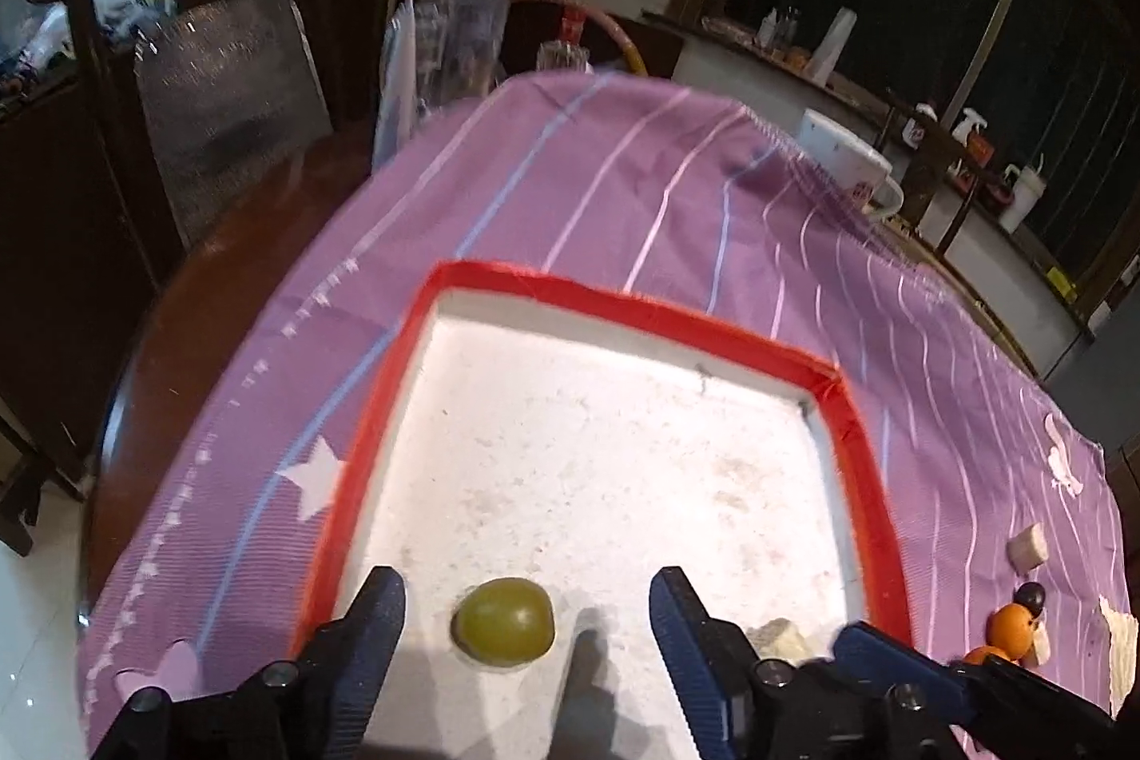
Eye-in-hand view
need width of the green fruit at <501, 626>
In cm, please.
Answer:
Something like 2.8 cm.
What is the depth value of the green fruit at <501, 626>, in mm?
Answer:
Looks like 125 mm.
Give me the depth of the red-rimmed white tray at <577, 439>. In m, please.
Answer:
That's 0.188 m.
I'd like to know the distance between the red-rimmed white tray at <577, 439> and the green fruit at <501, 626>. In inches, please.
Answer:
Around 3.3 in.
